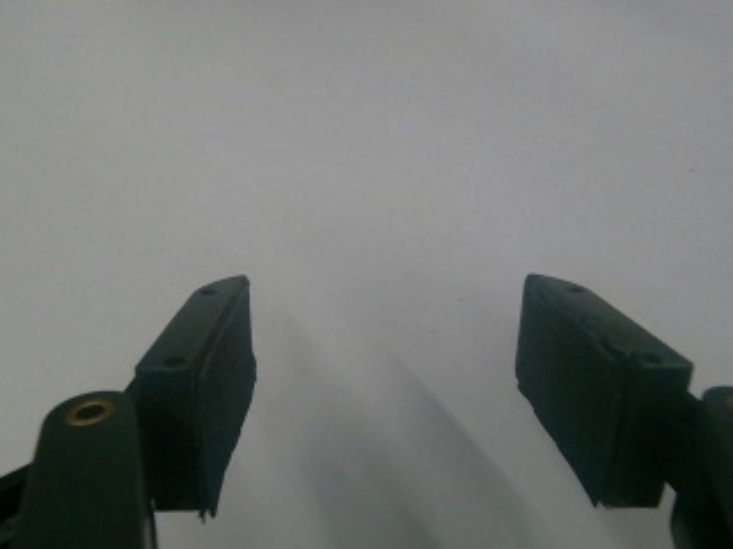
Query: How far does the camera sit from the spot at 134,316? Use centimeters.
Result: Looks like 14 cm.
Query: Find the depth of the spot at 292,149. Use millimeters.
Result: That's 186 mm.
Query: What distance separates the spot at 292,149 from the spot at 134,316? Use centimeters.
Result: roughly 8 cm
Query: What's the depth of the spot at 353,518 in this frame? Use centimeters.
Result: About 11 cm from the camera.
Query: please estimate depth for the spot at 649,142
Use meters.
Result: Roughly 0.19 m from the viewpoint.
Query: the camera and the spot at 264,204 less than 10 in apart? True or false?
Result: true
